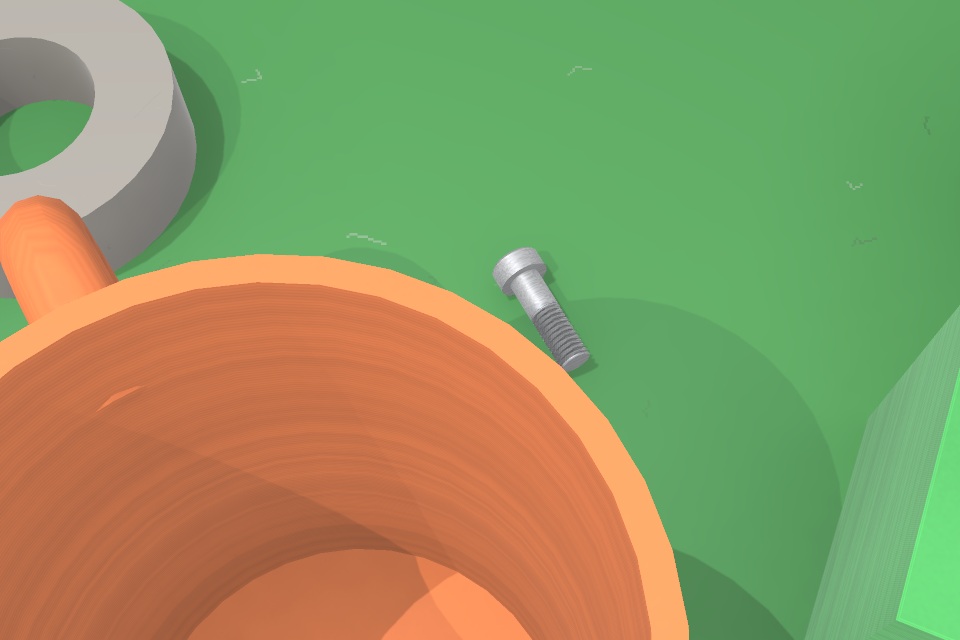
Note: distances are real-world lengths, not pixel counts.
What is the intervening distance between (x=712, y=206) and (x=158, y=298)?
0.457 feet

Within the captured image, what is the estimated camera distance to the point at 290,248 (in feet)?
0.705

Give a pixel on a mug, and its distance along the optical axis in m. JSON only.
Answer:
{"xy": [301, 460], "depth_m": 0.146}

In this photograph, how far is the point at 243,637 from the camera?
178mm

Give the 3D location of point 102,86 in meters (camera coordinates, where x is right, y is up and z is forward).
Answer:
(-0.070, 0.043, 0.209)

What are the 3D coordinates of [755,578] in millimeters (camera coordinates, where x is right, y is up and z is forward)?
(46, -43, 186)

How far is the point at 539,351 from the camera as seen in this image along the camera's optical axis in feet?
0.330

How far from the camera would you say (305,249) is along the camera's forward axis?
0.215 meters

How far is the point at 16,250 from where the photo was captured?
0.121 metres

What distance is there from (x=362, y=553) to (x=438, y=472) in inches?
1.91

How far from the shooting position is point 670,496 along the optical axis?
0.192 meters

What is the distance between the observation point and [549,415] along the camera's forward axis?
10.1 cm

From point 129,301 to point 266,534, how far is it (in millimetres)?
73

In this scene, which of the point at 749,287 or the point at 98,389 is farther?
the point at 749,287

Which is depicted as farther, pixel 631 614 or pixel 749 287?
pixel 749 287

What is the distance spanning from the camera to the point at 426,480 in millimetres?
146

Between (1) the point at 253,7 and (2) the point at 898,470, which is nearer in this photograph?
(2) the point at 898,470

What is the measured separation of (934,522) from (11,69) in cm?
18.6
